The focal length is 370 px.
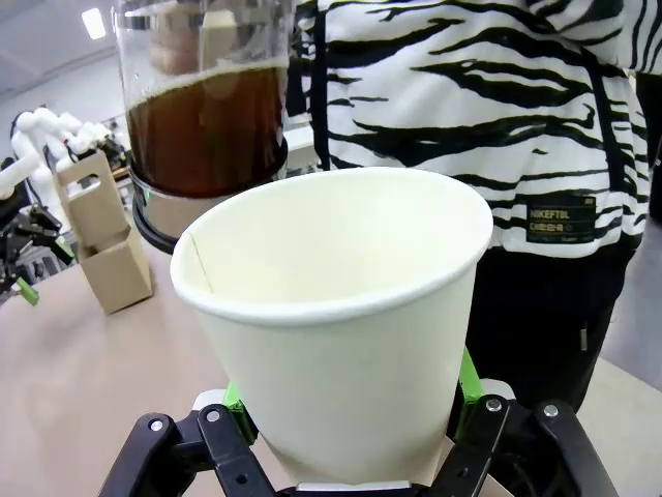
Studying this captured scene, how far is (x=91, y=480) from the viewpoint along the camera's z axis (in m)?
0.235

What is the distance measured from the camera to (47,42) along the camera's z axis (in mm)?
2985

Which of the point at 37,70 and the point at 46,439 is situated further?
the point at 37,70

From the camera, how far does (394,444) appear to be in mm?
90

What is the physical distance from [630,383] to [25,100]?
752.8cm

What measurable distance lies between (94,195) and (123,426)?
0.379 m

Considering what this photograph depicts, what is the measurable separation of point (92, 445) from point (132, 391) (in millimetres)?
77

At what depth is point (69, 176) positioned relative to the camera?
1.554ft

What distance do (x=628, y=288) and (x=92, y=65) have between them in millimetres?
7150

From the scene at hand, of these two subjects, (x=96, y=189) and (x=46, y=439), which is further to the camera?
(x=96, y=189)

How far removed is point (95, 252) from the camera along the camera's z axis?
1.804 ft

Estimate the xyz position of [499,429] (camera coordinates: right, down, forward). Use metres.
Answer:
(0.044, 0.044, 0.084)

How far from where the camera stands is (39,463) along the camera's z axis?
24.8cm

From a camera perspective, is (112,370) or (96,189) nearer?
(112,370)

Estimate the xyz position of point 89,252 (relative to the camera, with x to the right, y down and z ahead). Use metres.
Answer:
(-0.395, -0.009, 0.530)

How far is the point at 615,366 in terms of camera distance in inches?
43.99

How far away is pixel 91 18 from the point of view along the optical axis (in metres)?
2.942

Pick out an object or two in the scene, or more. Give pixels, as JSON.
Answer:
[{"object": "cup", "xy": [337, 312]}, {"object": "carrier", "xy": [103, 243]}, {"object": "dark amber drink", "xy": [204, 129]}]
